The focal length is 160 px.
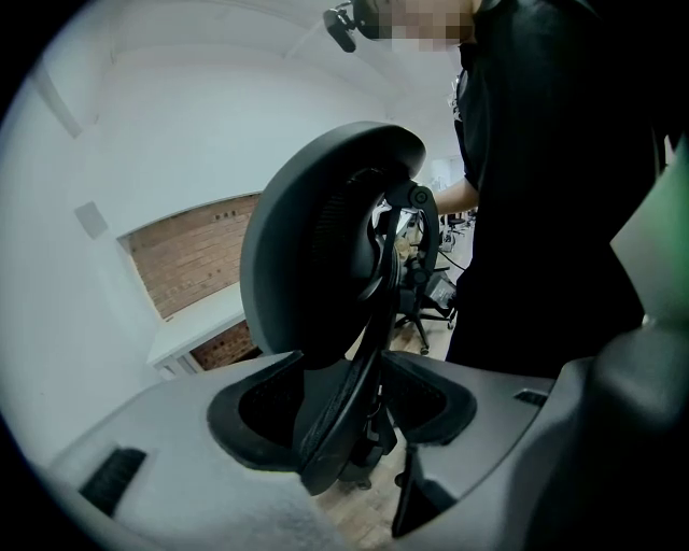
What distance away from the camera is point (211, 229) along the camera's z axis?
1.053 m

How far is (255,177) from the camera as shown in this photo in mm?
1150

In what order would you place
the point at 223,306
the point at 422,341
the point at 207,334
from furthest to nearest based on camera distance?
1. the point at 422,341
2. the point at 223,306
3. the point at 207,334

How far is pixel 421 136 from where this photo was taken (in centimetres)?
314.6

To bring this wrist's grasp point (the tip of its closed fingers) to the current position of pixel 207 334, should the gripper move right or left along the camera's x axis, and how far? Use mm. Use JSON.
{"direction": "left", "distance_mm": 704}

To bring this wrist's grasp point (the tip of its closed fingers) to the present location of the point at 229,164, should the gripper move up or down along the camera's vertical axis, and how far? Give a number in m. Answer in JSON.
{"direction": "up", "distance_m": 0.917}

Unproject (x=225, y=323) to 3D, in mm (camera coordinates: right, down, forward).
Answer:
(-623, 262, 709)

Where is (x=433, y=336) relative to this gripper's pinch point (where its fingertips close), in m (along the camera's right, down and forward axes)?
(0.759, 0.503, 1.159)

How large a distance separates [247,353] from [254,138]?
201.3cm

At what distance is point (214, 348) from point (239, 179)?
4.861ft

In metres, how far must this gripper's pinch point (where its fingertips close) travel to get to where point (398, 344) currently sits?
1.374

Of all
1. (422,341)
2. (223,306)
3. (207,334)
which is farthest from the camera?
(422,341)

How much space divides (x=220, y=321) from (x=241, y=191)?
3.335ft

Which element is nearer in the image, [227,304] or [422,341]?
[227,304]

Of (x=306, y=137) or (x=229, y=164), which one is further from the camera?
(x=306, y=137)

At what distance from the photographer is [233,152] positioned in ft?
3.164

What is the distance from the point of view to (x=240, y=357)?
4.391 ft

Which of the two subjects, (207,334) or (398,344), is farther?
(398,344)

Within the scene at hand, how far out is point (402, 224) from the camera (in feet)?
1.287

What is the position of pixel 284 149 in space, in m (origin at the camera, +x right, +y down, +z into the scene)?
(-0.577, -1.176, 1.261)

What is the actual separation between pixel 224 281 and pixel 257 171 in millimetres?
977

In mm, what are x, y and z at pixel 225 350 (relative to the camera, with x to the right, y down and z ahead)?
(-1126, 726, 1232)

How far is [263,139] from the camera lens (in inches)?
43.35

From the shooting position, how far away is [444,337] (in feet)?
4.000

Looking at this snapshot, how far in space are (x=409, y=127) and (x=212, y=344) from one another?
5295 mm

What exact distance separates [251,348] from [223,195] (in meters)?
1.420

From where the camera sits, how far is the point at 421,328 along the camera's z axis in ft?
4.050
